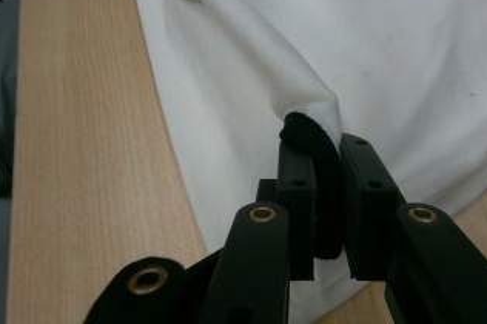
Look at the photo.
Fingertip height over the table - 0.9 in
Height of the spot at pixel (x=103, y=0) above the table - 0.0 in
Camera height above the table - 5.0 in
